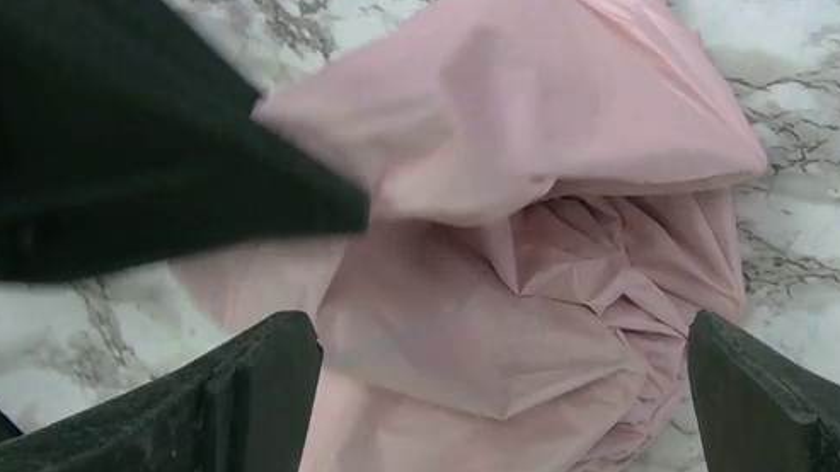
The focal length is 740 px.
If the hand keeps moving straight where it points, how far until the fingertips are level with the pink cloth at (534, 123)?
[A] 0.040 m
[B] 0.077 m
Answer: B
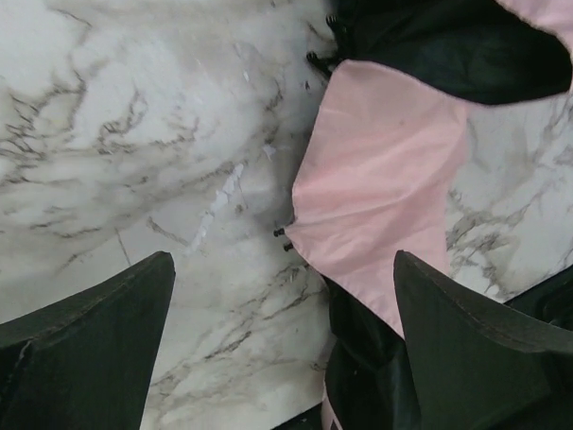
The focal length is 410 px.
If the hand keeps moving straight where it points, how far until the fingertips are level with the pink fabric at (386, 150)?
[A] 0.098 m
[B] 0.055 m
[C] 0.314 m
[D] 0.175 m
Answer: A
